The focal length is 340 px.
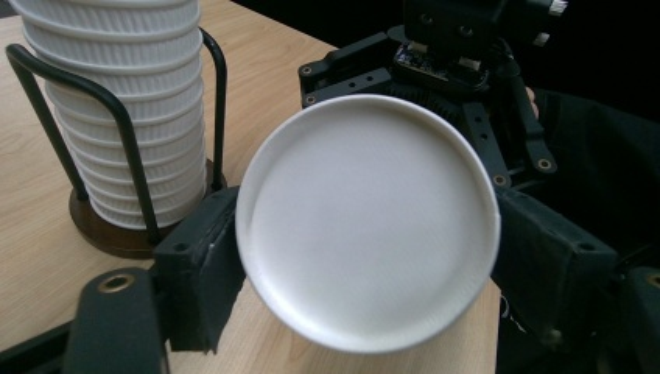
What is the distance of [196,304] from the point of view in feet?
0.225

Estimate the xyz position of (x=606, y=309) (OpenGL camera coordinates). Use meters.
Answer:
(0.053, -0.023, -0.064)

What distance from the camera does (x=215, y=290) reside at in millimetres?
74

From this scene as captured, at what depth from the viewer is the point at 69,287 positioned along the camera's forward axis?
20.6 centimetres

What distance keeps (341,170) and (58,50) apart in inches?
5.92

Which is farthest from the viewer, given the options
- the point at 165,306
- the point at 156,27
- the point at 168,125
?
the point at 168,125

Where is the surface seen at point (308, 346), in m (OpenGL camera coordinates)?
(-0.014, -0.102, -0.216)

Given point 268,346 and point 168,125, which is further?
point 268,346

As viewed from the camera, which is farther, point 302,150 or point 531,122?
point 531,122

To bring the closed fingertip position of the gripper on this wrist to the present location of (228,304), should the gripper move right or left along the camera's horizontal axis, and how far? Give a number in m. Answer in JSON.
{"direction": "left", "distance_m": 0.034}

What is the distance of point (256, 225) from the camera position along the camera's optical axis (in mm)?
80

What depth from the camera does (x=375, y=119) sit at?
0.077m

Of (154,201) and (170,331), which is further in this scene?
(154,201)

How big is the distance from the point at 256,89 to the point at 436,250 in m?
0.373

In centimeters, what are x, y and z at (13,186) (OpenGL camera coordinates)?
(-23.0, 0.1, -24.3)

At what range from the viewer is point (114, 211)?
0.219 meters

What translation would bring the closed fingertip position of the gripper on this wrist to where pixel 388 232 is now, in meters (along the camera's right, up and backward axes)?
(0.004, -0.003, 0.035)

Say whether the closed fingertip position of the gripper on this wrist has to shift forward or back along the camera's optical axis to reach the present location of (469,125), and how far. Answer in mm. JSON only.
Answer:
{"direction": "forward", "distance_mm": 45}

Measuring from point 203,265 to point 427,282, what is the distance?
49 mm

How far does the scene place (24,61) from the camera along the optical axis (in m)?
0.150

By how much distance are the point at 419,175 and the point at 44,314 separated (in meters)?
0.232

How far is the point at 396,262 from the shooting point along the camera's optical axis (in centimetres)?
7.8

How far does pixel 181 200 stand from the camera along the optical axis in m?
0.232

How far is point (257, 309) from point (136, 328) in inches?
7.20

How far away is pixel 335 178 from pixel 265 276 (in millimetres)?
28

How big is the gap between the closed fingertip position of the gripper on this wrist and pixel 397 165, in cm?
3.8

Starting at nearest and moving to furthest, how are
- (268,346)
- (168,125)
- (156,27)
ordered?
(156,27) → (168,125) → (268,346)
